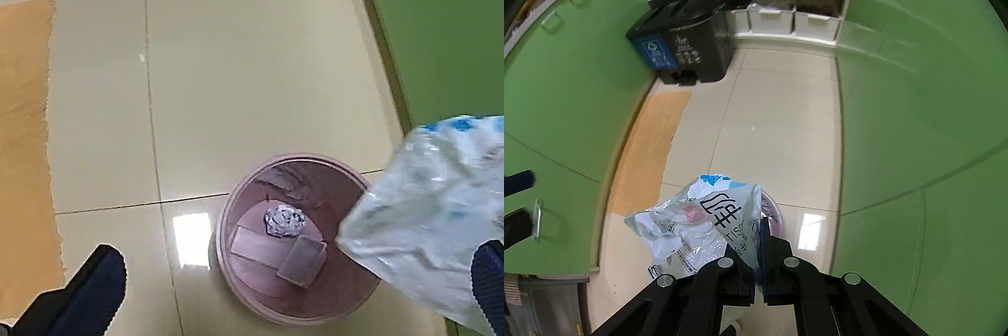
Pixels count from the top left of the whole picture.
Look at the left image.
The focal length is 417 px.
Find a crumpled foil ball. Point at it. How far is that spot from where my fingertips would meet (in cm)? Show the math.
Where the fingertips would meet: pixel (294, 240), depth ~ 13.1 cm
Crumpled foil ball: pixel (284, 222), depth ~ 62.3 cm
Ahead = object depth - fingertip depth = 62.3 - 13.1 = 49.2 cm
Right of the fingertips ~ -1.5 cm
Down from the fingertips ~ 10.3 cm
Distance = sqrt(ahead**2 + right**2 + down**2) = sqrt(49.2**2 + (-1.5)**2 + 10.3**2) = 50.3 cm
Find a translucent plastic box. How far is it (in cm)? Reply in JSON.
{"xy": [259, 247], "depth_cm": 61.2}
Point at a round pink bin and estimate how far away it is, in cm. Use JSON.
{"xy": [296, 162], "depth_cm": 53.6}
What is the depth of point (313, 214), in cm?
63.2
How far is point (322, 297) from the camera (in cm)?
56.2
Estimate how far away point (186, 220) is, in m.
0.643
